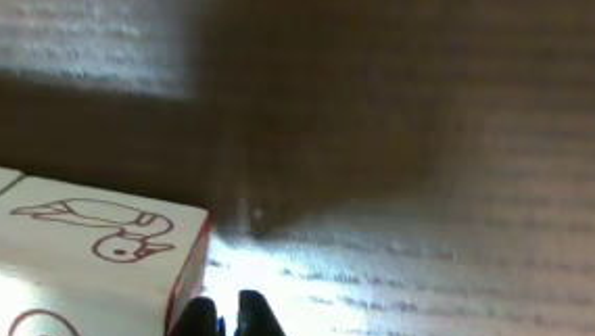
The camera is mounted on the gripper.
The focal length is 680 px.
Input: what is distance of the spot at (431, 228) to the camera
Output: 111 mm
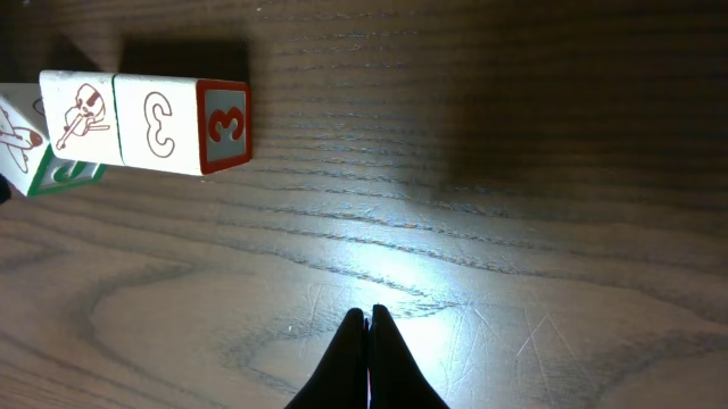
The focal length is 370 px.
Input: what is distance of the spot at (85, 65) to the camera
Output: 149 mm
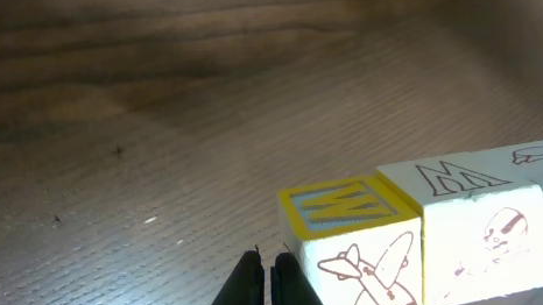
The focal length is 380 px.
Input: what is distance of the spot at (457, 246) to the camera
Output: 89 mm
